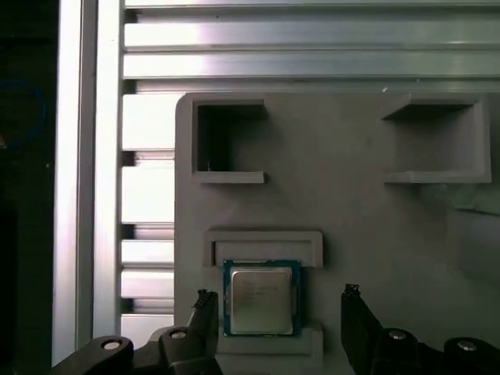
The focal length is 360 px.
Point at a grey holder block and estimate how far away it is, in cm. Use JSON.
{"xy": [440, 129], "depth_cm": 17.7}
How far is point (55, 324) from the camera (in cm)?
19.4
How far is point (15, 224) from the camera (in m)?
1.063
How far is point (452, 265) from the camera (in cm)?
18.4
